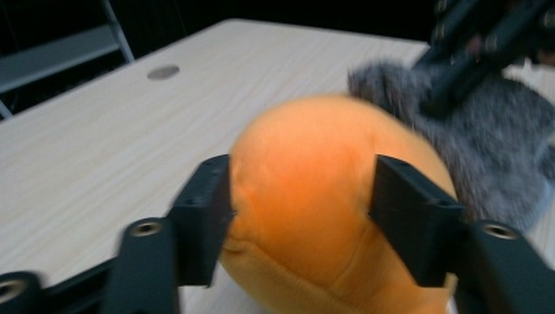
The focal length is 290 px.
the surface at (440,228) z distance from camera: 6.8 cm
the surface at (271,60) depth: 43.2 cm
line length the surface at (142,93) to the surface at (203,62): 11.2 cm
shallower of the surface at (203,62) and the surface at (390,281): the surface at (390,281)
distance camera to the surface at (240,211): 9.5 cm
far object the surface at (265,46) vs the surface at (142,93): the surface at (265,46)
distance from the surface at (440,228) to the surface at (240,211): 5.8 cm
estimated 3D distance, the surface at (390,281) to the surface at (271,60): 39.1 cm
